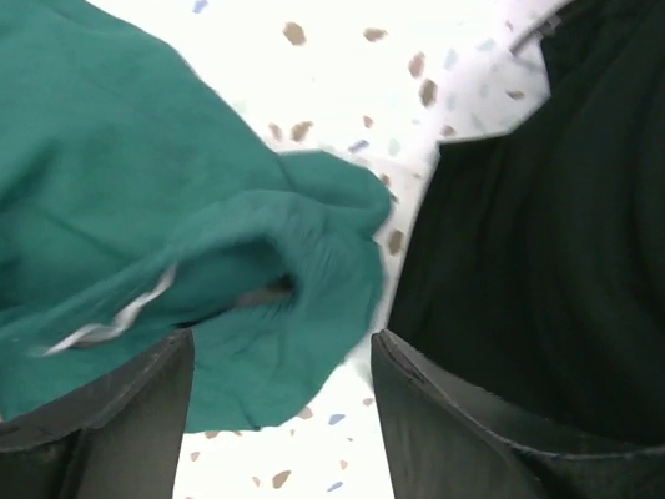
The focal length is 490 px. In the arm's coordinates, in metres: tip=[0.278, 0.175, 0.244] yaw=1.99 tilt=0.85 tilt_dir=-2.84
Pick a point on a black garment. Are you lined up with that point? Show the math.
Black garment: at (537, 283)
Spot straight below the gripper: (247, 298)
Offset right in the image ≈ 0.158 m
Offset up in the image ≈ 0.013 m
Image right, in the arm's axes = (cos(yaw), sin(yaw)) = (cos(1.99), sin(1.99)) = (-0.407, 0.913)
Image up, in the arm's axes = (-sin(yaw), cos(yaw)) = (-0.913, -0.407)
Move = offset right · image right + offset up · image up = 0.158 · (-0.407, 0.913) + 0.013 · (-0.913, -0.407) = (-0.076, 0.139) m
Target = tip + move = (0.278, 0.175) + (-0.076, 0.139) = (0.202, 0.314) m
Distance to move = √((-0.076)² + 0.139²) = 0.158 m
Lined up (within 0.02 m)? 0.158 ≥ 0.02, so no
